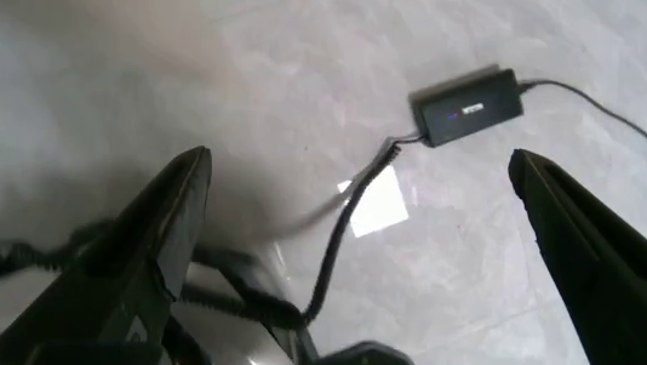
Point (152, 89) is at a depth of 0.720m.
Seen from the camera, point (608, 120) lies at a depth of 0.821m.
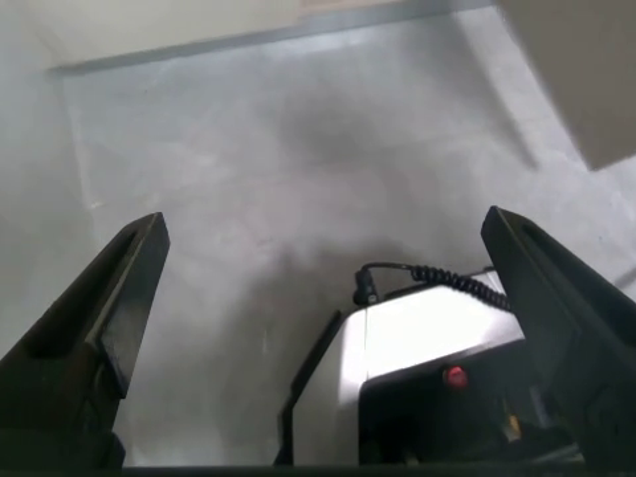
Point (304, 339) is at a depth of 0.756m.
Seen from the camera, point (357, 448) lies at a depth of 0.499m.
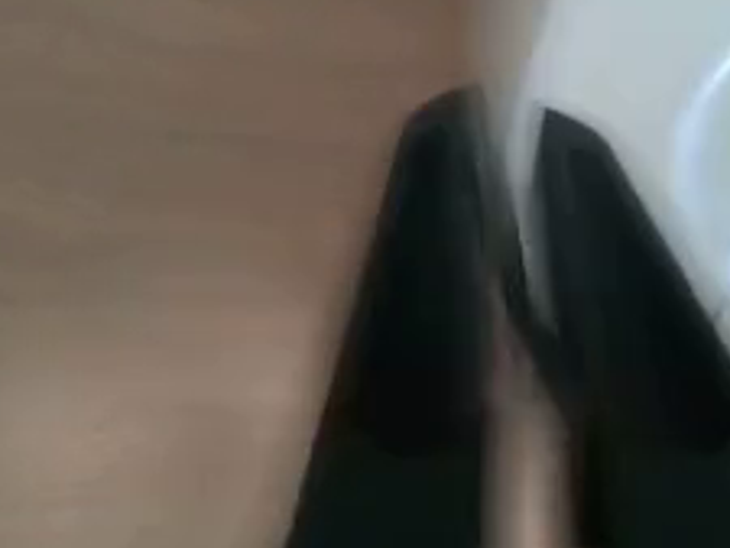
Point (264, 144) is at a depth of 0.143m.
Seen from the camera, point (157, 150) lies at a depth of 0.139m.
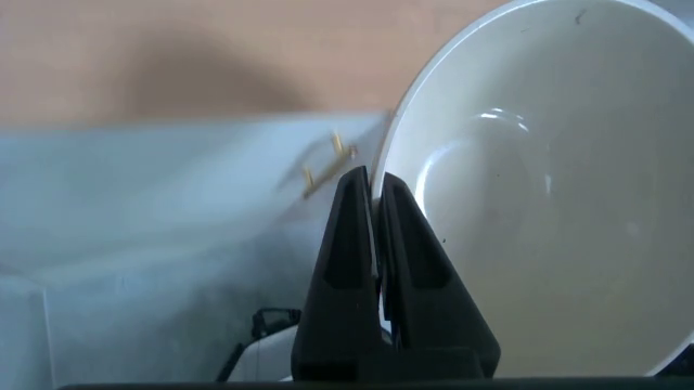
Point (416, 134) is at a depth of 0.144m.
Seen from the camera, point (128, 230) lies at a depth of 0.392m.
